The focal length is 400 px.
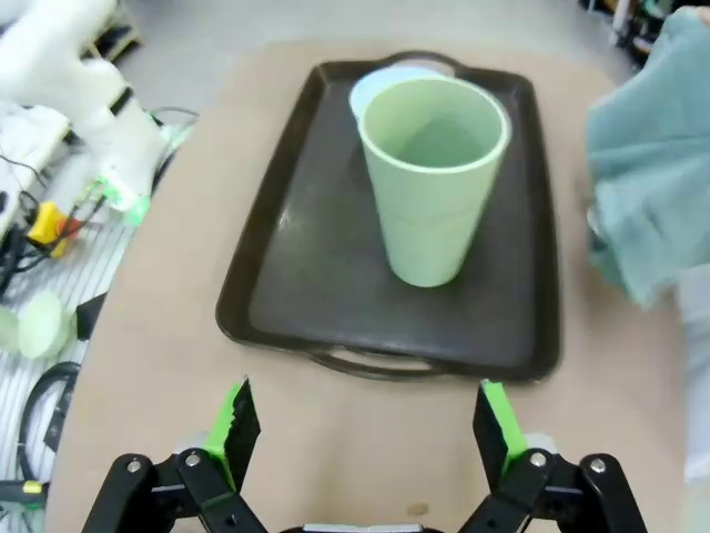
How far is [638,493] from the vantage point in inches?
9.22

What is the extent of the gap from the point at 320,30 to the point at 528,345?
2.430m

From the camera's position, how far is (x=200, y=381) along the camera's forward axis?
1.072 ft

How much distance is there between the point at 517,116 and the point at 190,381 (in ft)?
1.471

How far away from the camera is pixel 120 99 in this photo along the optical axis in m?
0.492

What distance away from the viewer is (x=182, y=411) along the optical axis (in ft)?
1.035

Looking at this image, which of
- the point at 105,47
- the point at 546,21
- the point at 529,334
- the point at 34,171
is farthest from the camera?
the point at 105,47

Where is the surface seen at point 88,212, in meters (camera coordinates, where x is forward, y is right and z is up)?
(0.589, -0.479, 0.112)

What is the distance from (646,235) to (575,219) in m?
0.152

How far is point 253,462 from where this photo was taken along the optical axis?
291mm

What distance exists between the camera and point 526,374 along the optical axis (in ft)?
0.931

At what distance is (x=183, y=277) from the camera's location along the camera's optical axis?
1.243 ft

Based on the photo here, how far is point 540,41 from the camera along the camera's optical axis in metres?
1.907

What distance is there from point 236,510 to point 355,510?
226 mm

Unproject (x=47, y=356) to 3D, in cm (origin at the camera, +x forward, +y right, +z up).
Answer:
(48.2, -48.7, -12.5)

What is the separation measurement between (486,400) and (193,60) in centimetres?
273.6

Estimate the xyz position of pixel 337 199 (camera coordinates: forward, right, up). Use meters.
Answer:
(0.392, -0.023, 0.076)

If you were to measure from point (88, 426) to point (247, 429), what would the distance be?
0.316 metres

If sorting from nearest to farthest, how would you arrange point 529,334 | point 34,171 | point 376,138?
point 376,138, point 529,334, point 34,171

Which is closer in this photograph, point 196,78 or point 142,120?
point 142,120

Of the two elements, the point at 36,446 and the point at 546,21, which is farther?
the point at 546,21

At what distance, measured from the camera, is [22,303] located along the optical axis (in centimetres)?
57.0

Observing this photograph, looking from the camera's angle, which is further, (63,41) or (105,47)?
(105,47)
